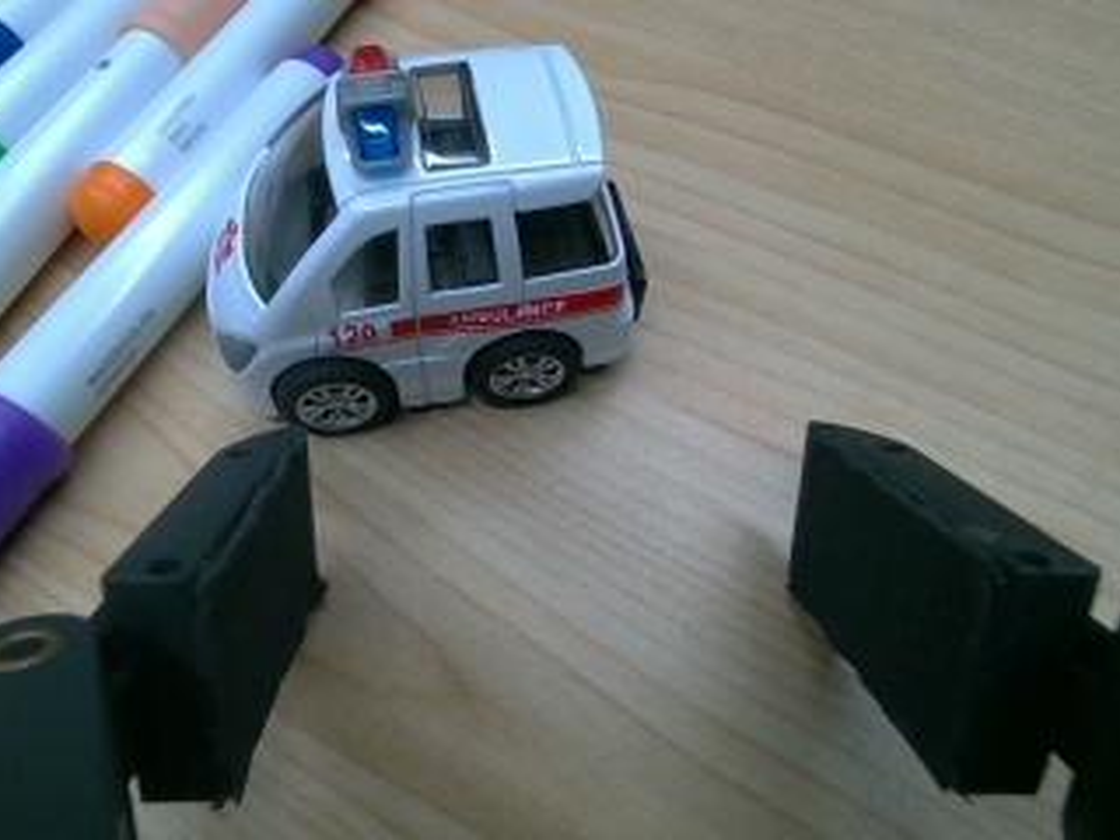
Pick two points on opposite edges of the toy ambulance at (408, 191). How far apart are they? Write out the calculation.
Physical size ≈ 4.6 cm
Endpoints: (388, 66), (443, 404)
Apparent size = sqrt((443 - 388)^2 + (404 - 66)^2) = 342 px
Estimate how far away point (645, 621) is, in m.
0.101
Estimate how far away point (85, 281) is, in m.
0.110
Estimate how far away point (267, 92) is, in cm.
13.1
